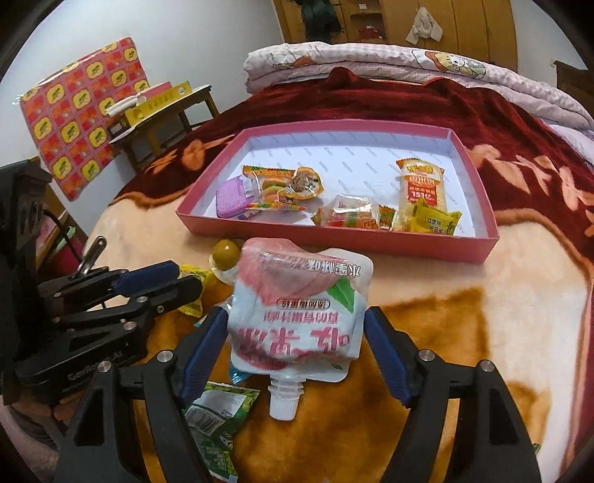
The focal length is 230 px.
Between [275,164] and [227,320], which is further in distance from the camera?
[275,164]

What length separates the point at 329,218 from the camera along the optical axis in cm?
15.2

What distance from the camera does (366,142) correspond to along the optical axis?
0.253m

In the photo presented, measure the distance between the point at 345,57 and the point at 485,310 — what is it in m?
1.014

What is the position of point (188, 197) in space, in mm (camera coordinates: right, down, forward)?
(-114, -54, 214)

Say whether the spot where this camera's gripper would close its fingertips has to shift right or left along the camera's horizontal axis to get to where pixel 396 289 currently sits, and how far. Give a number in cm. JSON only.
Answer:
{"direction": "right", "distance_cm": 6.7}

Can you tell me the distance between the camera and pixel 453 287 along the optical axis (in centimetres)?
13.4

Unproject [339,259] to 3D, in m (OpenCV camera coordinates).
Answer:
(0.019, 0.004, 0.105)

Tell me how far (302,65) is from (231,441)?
1.154 meters

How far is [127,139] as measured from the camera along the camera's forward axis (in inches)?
33.20

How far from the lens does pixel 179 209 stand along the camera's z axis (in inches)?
8.03

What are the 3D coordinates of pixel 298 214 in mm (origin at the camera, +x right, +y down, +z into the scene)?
(0, -31, 205)

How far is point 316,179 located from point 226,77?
7.370 feet

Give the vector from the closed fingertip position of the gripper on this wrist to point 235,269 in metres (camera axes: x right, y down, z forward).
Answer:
(-0.052, -0.021, 0.051)

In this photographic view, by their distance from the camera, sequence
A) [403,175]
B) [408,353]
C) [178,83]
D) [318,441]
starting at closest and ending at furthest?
[408,353] → [318,441] → [403,175] → [178,83]

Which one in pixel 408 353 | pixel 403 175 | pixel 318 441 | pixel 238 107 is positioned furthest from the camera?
pixel 238 107

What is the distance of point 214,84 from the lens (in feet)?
5.087

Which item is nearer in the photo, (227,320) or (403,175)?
(227,320)

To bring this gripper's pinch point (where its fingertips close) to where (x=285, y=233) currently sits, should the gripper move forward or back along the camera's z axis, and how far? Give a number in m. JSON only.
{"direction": "forward", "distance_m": 0.041}

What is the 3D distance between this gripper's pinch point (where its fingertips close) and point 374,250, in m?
0.072

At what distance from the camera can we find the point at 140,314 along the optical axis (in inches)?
3.93

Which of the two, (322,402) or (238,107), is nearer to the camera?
(322,402)

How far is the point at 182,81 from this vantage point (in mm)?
1250

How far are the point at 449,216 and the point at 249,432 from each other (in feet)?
0.638

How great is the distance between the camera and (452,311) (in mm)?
124

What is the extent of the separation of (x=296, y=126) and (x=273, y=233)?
0.178m

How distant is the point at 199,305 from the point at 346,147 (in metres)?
0.239
